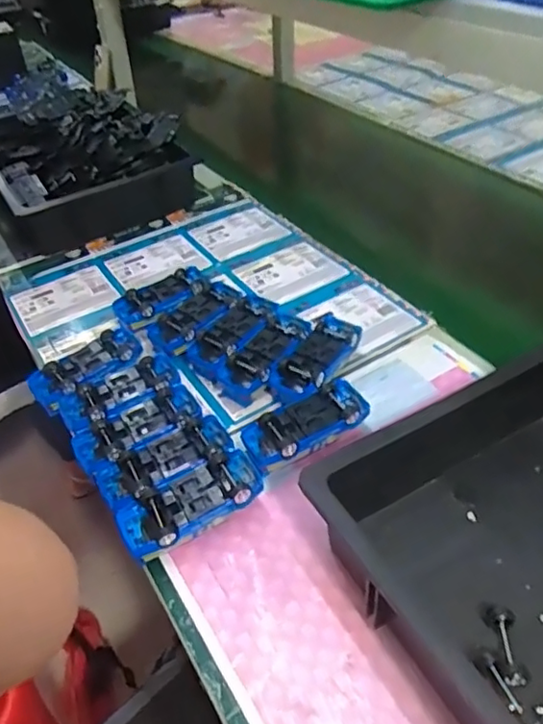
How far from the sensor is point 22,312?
2.736 ft

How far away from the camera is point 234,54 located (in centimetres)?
187.0

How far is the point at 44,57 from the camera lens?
193.7 cm

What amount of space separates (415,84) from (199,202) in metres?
0.823

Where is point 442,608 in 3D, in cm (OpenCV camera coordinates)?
(13.5, 19.4, 48.7)

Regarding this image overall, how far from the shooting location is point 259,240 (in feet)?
2.961

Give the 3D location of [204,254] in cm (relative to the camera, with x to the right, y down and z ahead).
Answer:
(-10.4, -16.7, 89.8)

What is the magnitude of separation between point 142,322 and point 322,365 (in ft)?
0.796

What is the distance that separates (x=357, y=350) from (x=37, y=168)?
0.655m

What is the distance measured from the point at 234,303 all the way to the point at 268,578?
13.24 inches

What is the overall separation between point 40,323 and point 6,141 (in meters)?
0.465

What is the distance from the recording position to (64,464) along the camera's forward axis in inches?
56.12

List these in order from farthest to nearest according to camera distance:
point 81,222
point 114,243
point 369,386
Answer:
point 81,222 > point 114,243 > point 369,386

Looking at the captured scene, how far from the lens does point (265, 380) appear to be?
640 mm

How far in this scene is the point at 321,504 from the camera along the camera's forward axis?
46.6 cm

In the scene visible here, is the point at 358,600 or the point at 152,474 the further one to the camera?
the point at 152,474

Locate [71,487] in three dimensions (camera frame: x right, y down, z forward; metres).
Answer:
(-0.488, 0.306, 1.434)

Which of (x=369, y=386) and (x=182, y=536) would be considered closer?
(x=182, y=536)

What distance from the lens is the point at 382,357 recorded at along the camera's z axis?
2.301ft

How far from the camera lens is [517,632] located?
1.532ft

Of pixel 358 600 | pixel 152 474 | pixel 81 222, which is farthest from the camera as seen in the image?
pixel 81 222

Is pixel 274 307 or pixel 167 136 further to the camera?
pixel 167 136

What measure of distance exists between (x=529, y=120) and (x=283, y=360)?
0.949 metres
